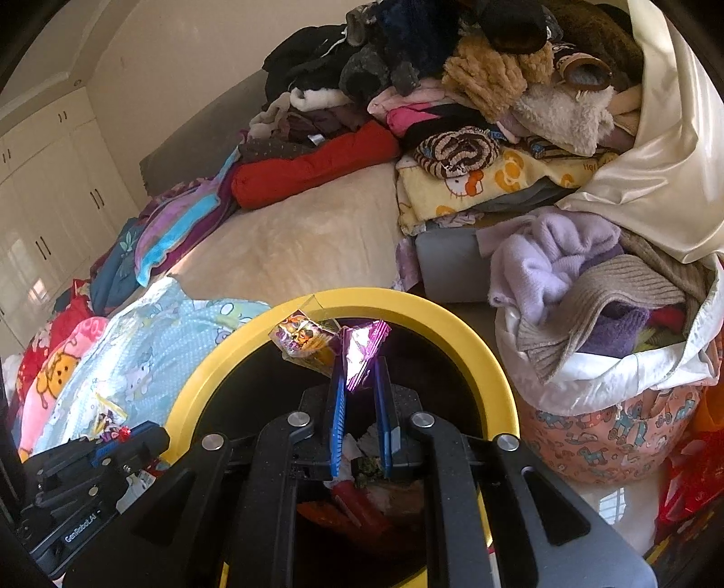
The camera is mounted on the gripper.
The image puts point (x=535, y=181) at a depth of 0.510 m.
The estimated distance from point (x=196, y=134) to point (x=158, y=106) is 0.736 m.
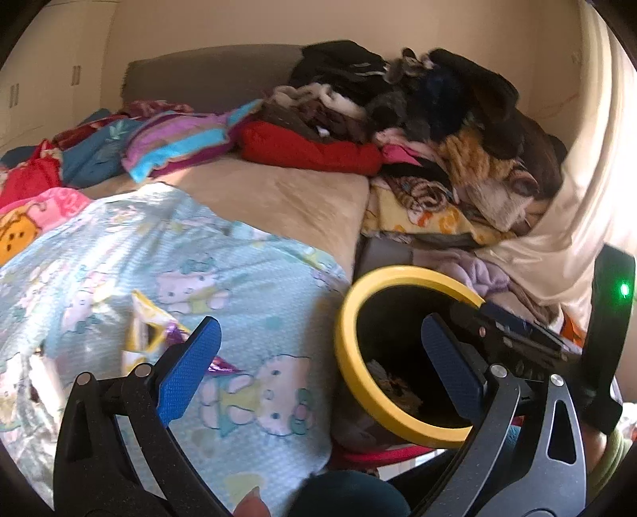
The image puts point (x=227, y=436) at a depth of 0.154 m.
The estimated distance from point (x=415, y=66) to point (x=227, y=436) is 1.137 m.
